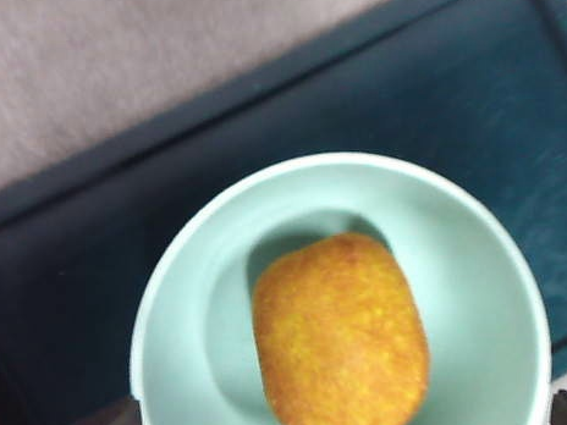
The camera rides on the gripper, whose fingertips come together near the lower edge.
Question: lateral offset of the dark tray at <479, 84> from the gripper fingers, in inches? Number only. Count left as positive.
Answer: -2.1

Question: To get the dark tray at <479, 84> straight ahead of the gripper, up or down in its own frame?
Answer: up

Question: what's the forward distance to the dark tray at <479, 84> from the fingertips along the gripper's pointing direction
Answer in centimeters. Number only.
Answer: 13.7

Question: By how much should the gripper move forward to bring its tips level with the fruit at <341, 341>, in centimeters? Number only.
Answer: 5.4

